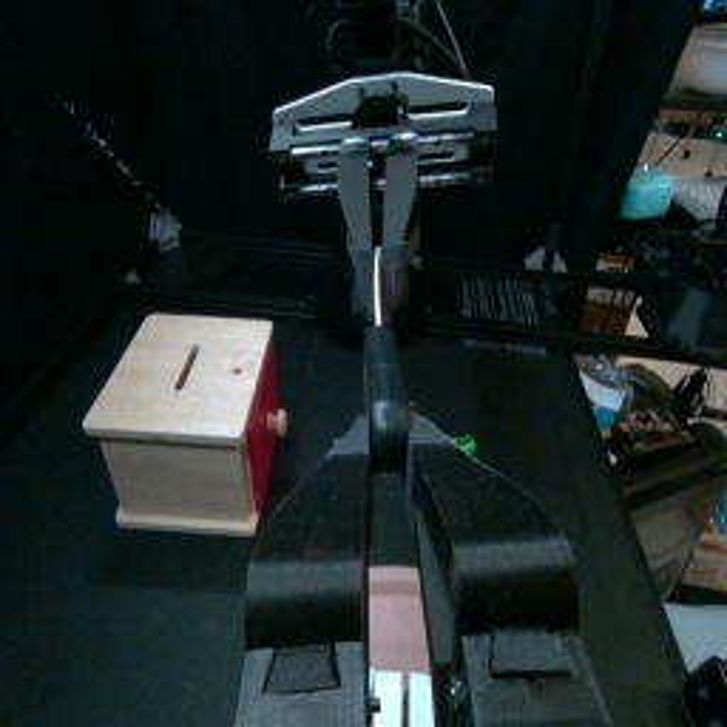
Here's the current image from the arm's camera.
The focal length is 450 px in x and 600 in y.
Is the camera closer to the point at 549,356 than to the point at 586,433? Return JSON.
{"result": false}
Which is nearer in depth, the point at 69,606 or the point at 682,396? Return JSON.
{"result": "point at 69,606"}
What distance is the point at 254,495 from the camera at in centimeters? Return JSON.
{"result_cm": 44.3}
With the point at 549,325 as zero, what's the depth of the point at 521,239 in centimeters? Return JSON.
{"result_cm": 12.0}
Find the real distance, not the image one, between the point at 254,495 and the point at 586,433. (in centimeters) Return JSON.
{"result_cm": 41.0}
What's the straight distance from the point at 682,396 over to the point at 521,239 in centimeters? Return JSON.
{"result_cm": 47.2}
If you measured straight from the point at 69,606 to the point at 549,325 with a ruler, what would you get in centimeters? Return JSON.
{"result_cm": 67.5}
